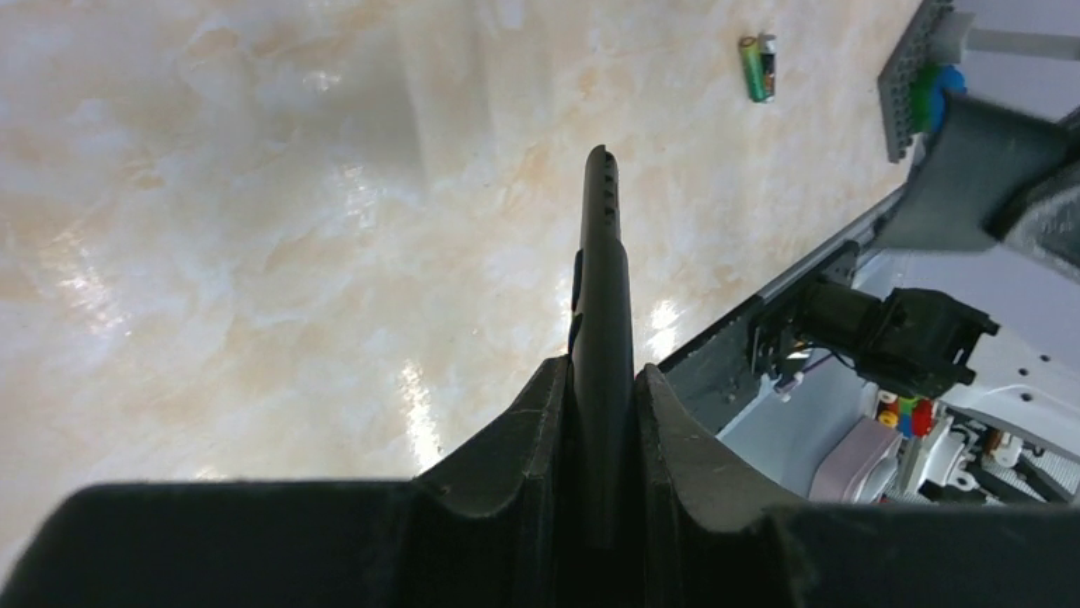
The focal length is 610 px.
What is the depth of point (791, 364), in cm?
61.8
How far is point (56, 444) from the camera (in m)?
0.19
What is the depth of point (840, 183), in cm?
56.6
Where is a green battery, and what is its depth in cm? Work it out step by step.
Pixel: (748, 47)
Opposite edges: (747, 36), (758, 101)
Size in pixels = √((758 - 747)² + (101 - 36)²) = 66 px
Actual size ≈ 4.3 cm
Distance = focal length · actual size / size in pixels = 610 · 4.3 / 66 = 39.7 cm
